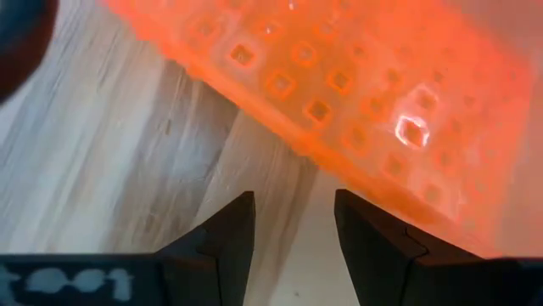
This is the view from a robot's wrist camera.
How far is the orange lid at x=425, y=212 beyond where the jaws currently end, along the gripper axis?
1 cm
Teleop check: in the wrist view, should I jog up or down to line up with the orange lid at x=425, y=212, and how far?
1 cm down
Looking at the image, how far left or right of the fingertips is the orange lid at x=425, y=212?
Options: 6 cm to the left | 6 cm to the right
6 cm to the right
